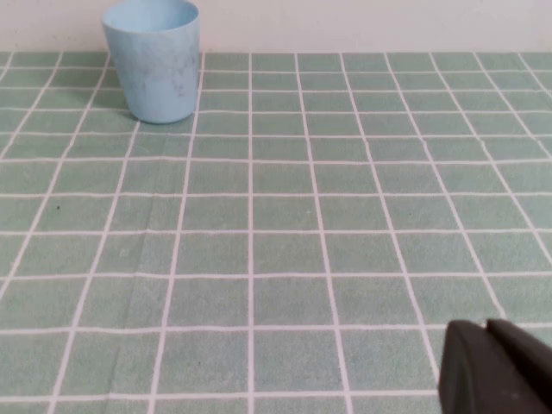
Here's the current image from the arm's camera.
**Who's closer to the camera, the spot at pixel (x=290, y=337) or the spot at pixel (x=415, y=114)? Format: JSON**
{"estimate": "spot at pixel (x=290, y=337)"}

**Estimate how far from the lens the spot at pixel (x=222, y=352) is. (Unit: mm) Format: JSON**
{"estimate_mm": 282}

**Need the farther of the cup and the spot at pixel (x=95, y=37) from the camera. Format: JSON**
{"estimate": "spot at pixel (x=95, y=37)"}

